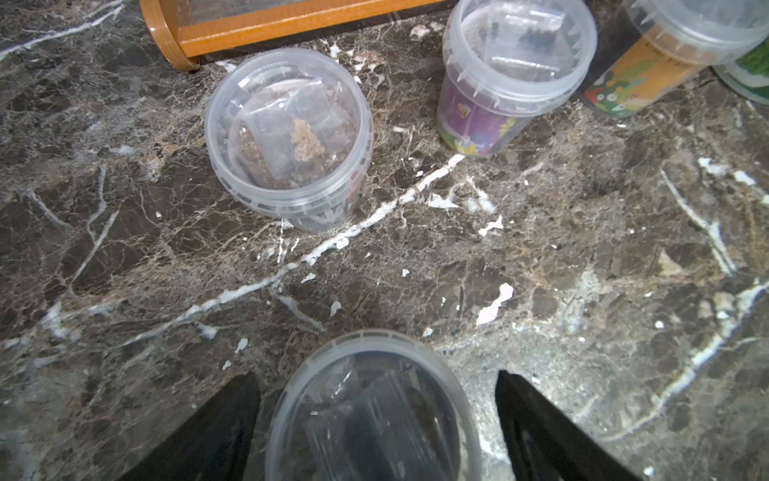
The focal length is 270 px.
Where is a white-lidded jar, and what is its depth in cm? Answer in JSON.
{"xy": [289, 124], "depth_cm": 11.6}
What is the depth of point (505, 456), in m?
0.139
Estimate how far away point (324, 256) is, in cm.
16.3
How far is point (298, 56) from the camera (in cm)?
11.9
